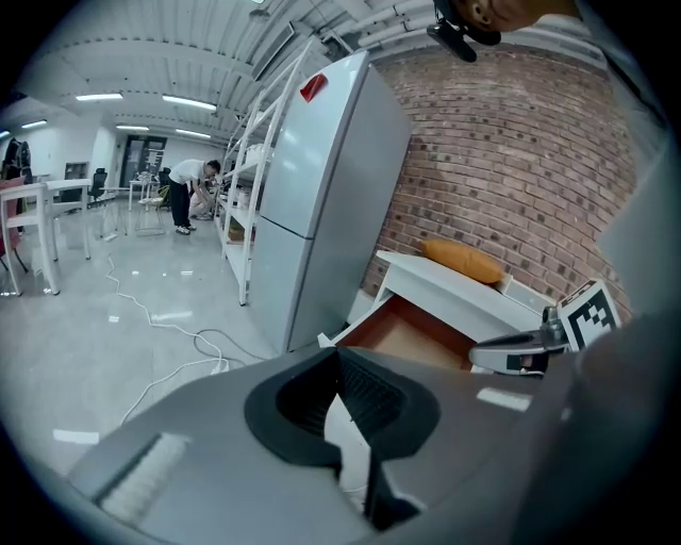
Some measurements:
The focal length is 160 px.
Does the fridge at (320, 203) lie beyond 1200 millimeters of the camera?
No.
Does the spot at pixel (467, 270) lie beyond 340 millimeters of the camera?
Yes.
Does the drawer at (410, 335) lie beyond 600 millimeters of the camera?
No.
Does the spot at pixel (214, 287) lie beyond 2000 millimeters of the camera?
No.
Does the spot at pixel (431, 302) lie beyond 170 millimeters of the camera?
Yes.
